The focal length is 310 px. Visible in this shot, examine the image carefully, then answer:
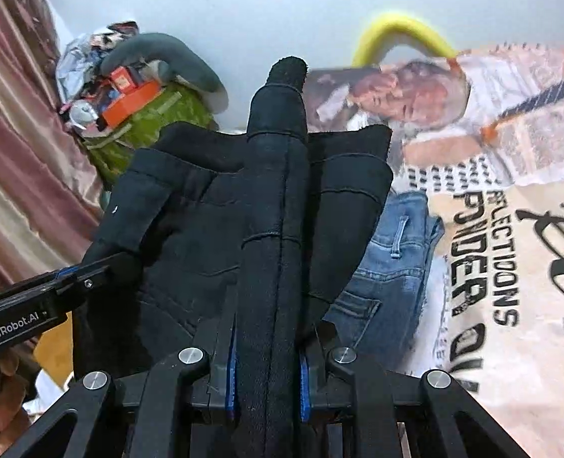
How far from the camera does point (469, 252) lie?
24.5cm

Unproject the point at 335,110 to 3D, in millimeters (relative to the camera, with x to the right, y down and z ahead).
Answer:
(89, -193, 477)

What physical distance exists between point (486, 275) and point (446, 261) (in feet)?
0.180

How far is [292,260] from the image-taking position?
0.328 ft

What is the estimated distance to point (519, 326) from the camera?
0.554 feet

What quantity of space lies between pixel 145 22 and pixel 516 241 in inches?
68.13

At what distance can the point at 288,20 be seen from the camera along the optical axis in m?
1.096

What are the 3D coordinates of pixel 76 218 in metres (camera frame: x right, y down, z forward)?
(-1.049, -0.050, 1.344)

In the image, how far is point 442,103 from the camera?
0.397 m

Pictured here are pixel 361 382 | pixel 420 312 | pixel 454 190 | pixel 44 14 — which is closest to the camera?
pixel 361 382

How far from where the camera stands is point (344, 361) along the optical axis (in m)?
0.078

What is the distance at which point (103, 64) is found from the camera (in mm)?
1211

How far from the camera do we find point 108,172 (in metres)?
1.496

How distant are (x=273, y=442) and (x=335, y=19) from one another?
1.334 metres

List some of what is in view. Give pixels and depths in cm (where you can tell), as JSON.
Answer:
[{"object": "newspaper-print bedsheet", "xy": [547, 240]}, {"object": "black pants", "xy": [191, 220], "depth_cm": 17.1}]

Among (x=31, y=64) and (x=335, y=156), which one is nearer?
(x=335, y=156)

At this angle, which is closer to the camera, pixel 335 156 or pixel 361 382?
pixel 361 382

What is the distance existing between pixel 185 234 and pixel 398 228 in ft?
0.743
